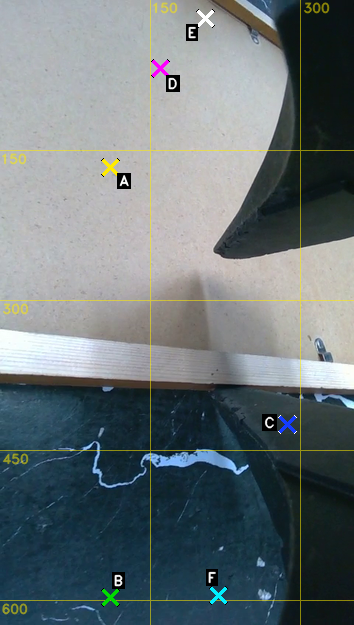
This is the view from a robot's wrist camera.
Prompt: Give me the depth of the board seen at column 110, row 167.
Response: 163 mm

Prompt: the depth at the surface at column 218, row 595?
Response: 128 mm

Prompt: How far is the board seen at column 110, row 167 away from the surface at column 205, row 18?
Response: 199 mm

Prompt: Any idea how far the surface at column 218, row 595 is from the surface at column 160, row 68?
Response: 292 mm

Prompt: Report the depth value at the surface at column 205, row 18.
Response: 257 mm

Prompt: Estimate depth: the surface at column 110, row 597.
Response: 111 mm

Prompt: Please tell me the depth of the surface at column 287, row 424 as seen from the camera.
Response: 94 mm

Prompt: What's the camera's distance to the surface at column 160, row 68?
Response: 208 mm

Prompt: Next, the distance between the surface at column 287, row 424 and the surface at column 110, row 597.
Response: 89 mm

